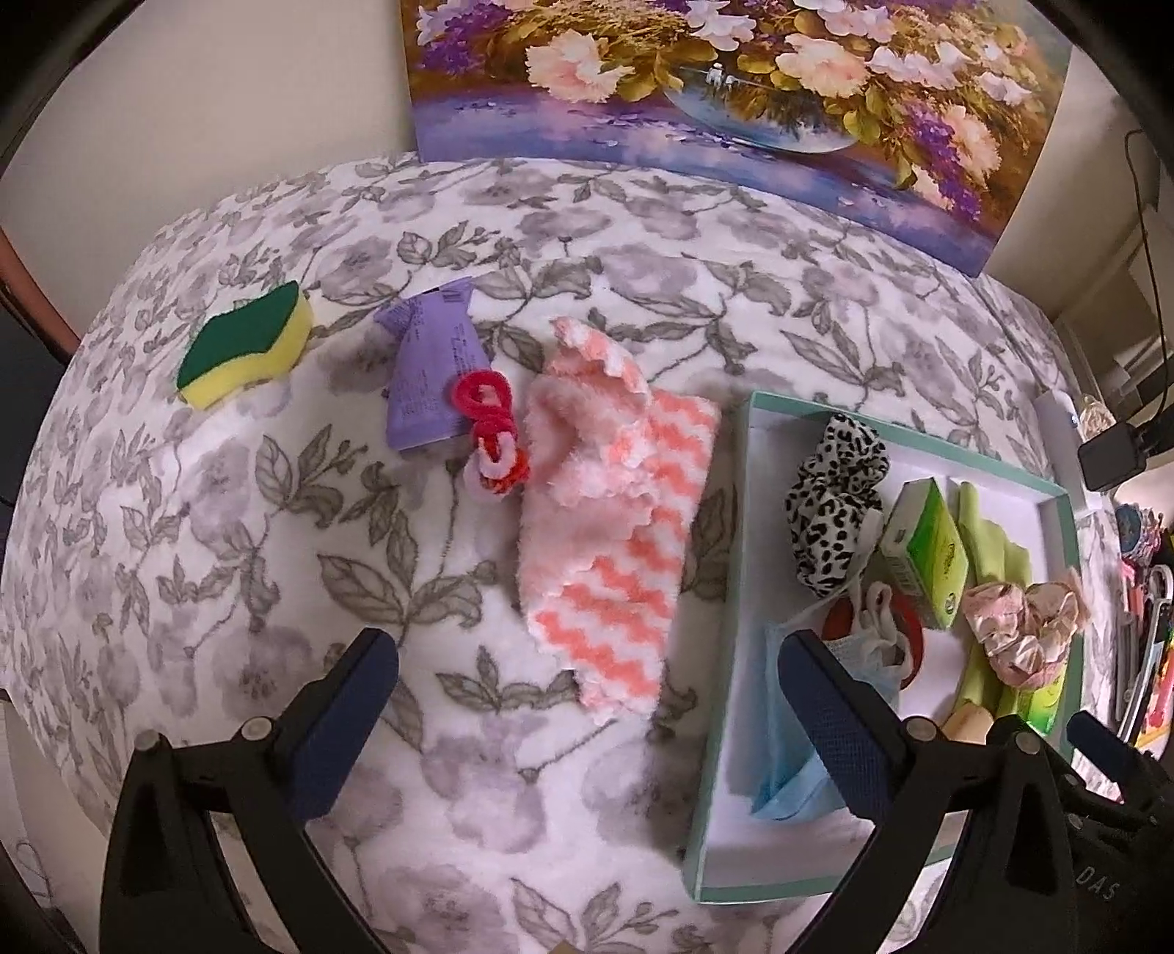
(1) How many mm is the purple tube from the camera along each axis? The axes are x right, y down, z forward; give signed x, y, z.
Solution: (-77, -66, 210)
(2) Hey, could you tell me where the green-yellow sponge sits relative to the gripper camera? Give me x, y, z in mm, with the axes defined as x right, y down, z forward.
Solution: (-208, -97, 205)
